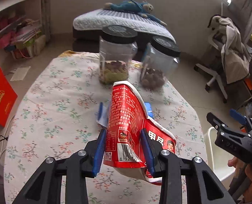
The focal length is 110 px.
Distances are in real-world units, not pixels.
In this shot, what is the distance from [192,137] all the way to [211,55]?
1361 mm

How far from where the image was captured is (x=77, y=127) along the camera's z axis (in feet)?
0.81

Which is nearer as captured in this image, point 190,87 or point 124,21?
point 124,21

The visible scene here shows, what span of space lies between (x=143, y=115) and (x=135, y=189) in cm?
18.4

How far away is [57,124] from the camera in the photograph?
0.24 m

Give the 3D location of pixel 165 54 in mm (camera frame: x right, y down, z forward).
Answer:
(104, -126, 261)

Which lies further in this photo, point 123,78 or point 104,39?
point 123,78

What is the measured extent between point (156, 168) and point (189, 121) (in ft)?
1.06

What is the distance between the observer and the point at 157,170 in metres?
0.06

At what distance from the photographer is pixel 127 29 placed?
253mm

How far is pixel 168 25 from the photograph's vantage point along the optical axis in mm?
897

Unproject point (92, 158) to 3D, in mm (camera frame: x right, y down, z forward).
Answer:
(-24, 41, 71)

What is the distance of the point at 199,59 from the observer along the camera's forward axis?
120.2 cm

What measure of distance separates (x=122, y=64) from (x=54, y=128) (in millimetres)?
246

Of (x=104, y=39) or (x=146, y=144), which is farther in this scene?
(x=104, y=39)

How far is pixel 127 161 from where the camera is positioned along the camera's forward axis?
7.8 centimetres

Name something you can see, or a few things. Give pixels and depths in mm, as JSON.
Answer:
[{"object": "floral-cloth counter", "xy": [57, 101], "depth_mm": 273}, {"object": "flattened red noodle carton", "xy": [126, 122], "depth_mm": 93}]

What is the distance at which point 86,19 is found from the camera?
17.12 inches
